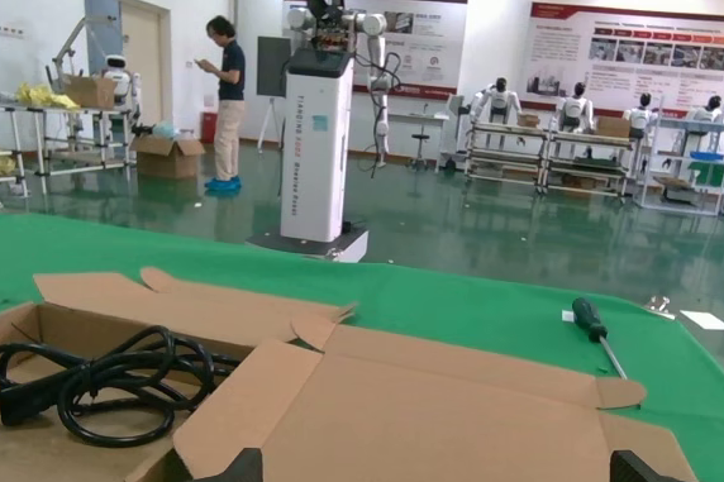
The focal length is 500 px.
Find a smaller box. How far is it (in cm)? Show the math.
Location: (172, 158)
Opposite edges: (137, 155), (199, 160)
Apparent size = √((199 − 137)² + (160 − 155)²) = 62 px
Real size ≈ 61.8 cm
Distance from the camera = focal length × real size ÷ apparent size = 500 × 61.8 ÷ 62 = 498.4 cm
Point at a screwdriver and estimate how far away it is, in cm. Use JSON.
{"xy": [586, 315], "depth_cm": 66.6}
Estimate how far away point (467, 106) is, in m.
6.61
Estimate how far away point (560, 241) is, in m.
4.18
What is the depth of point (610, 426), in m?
0.38
